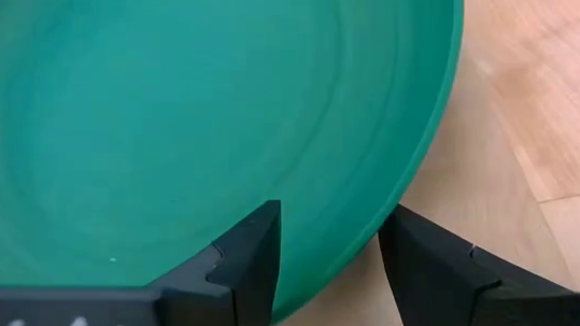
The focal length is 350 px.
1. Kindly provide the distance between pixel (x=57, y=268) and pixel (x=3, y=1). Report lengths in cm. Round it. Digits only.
16
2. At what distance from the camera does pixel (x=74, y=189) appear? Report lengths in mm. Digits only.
157
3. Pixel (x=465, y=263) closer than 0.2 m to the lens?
yes
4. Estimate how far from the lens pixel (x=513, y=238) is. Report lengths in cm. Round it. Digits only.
11
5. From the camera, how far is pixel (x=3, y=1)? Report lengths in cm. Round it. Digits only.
20
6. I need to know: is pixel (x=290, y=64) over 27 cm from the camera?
no
